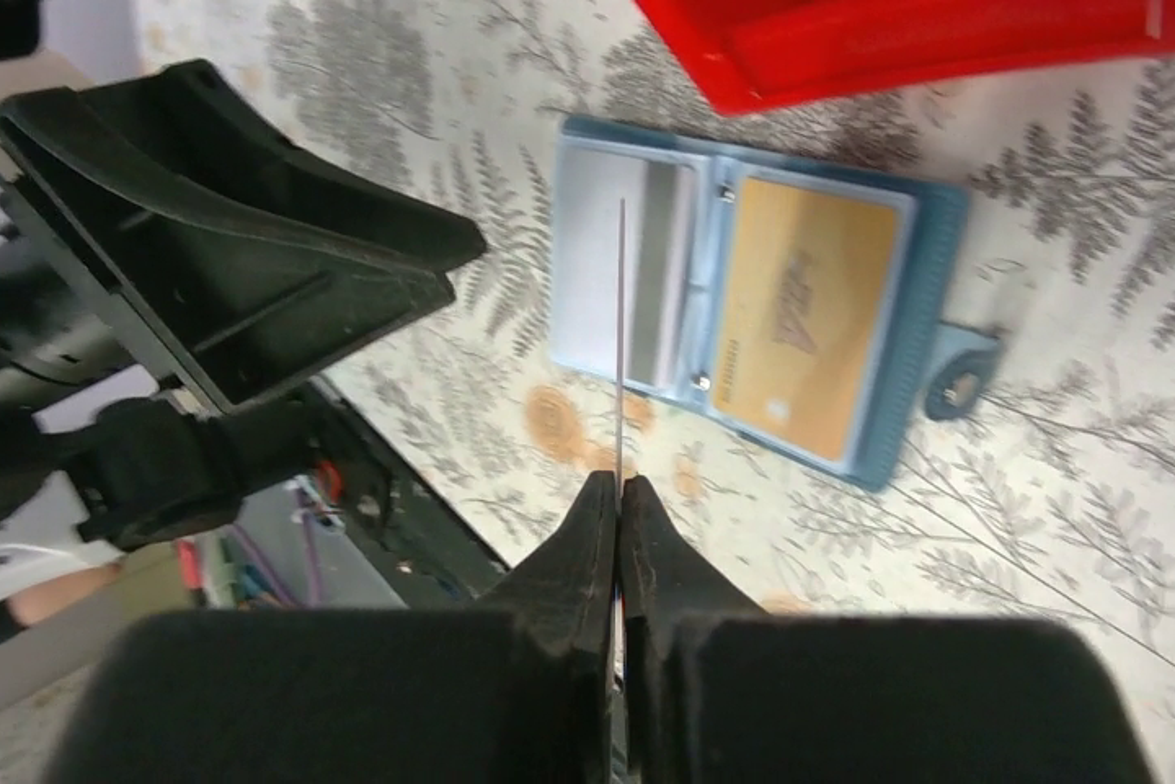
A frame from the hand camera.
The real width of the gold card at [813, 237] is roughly 0.052 m.
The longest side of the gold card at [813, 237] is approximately 0.085 m.
